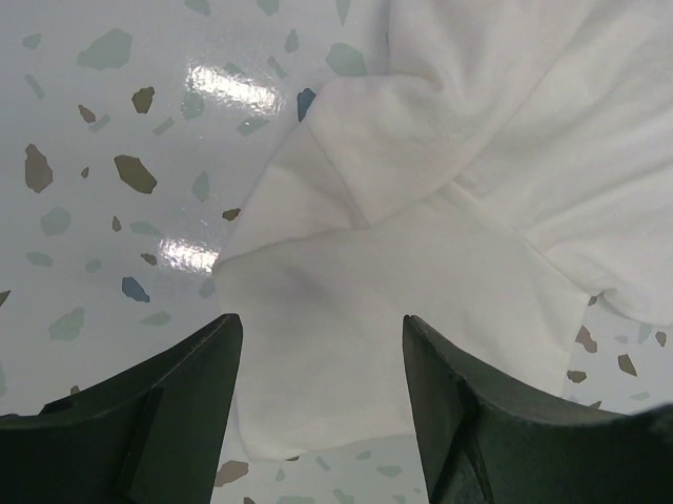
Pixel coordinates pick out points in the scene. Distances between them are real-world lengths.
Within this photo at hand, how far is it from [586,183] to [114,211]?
233mm

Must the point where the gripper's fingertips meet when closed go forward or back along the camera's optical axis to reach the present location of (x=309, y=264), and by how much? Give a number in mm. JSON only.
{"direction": "forward", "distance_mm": 56}

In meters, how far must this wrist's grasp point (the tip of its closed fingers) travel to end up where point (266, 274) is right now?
0.064

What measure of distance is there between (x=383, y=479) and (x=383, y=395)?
54mm

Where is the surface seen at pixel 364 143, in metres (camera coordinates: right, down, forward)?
(0.009, -0.046, 0.169)

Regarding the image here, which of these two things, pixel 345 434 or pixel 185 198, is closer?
pixel 185 198

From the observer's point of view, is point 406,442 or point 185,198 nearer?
point 185,198

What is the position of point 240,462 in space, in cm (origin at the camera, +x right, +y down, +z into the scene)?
(-5.7, 11.4, 22.4)

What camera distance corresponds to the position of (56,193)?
0.610 feet

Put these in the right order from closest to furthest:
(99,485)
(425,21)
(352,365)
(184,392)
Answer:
(99,485) → (184,392) → (425,21) → (352,365)

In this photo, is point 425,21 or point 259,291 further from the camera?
point 259,291

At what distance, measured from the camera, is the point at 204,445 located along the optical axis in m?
0.107

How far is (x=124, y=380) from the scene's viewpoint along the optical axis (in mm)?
86

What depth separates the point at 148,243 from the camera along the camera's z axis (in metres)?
0.194

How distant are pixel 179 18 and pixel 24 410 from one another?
205 millimetres

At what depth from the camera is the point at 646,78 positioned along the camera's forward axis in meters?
0.200

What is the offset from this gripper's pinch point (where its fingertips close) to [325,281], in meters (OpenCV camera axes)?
(-0.001, -0.011, 0.059)

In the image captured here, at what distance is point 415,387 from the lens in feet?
0.408

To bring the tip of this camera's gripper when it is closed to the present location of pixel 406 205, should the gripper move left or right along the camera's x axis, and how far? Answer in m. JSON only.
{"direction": "right", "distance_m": 0.036}

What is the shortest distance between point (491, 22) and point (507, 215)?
0.093 metres

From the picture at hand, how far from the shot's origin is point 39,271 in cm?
19.2

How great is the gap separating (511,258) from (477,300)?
2.8cm

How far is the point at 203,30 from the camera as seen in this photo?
17.8 centimetres

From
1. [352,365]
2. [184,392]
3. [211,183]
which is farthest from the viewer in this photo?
[352,365]

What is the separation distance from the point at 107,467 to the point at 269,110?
0.523 ft

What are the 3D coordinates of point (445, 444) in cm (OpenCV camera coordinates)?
(2.3, 4.2, 9.1)

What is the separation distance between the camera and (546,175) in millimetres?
206
